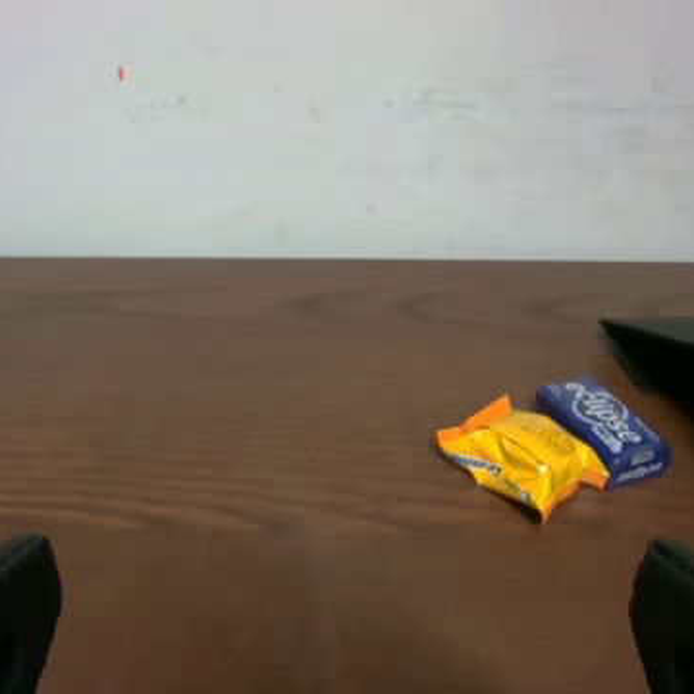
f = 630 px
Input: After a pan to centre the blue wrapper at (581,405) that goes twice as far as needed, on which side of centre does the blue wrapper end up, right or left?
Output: Left
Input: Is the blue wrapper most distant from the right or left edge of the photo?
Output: Left
